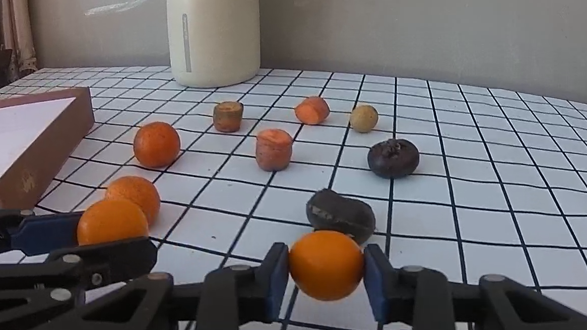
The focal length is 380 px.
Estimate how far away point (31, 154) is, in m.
0.241
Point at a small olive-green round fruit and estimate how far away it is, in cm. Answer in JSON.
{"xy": [365, 116], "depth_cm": 36.3}
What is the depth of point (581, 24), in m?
0.467
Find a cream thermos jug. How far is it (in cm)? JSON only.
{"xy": [213, 9], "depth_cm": 44.0}
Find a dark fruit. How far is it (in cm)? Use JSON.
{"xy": [392, 159], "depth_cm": 29.2}
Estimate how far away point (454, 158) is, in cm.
33.3
